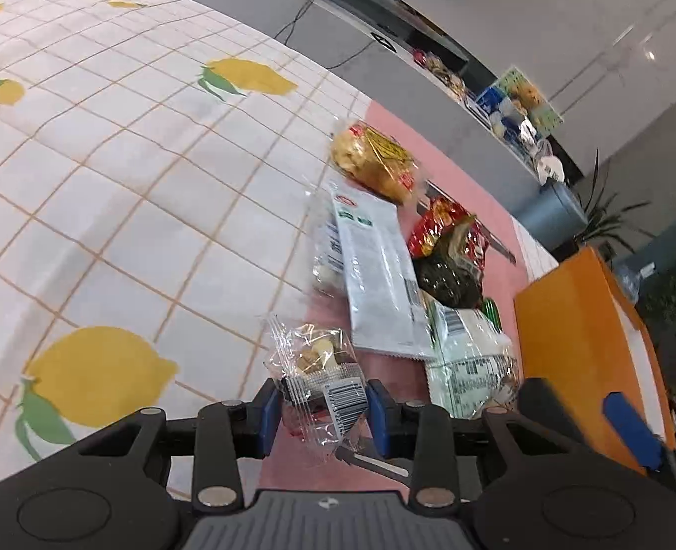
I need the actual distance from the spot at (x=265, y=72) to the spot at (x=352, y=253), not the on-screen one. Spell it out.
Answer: Twenty-six centimetres.
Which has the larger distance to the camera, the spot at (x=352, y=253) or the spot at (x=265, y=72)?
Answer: The spot at (x=265, y=72).
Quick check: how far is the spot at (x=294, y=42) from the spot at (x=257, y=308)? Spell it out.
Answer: One hundred forty-two centimetres.
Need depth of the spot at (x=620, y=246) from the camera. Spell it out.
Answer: One hundred ninety-one centimetres.
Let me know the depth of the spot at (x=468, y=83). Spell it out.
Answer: One hundred fifty-three centimetres.
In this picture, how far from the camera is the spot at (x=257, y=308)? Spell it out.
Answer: Twenty-one centimetres.
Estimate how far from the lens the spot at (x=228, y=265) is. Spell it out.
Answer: Twenty-one centimetres.
